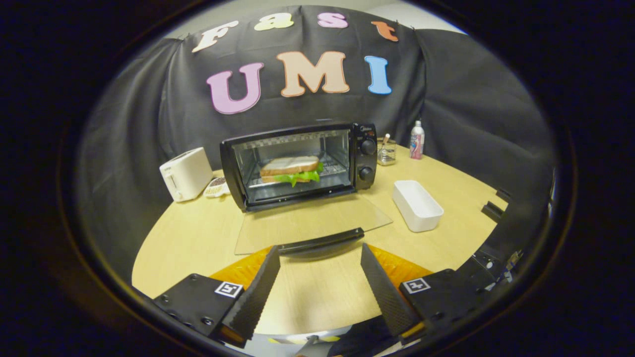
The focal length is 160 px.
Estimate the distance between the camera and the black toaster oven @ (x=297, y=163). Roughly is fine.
0.35 metres
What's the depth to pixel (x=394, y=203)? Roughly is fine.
0.36 metres
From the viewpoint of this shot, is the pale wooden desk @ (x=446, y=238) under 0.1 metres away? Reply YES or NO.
NO
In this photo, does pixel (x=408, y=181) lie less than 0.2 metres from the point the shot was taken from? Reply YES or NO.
NO
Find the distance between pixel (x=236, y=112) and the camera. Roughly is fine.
0.64 metres
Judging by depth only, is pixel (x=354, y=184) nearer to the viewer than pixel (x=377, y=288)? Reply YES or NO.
NO
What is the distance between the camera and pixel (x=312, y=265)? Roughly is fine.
0.23 metres
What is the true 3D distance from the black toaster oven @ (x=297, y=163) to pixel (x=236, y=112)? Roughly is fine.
0.58 metres
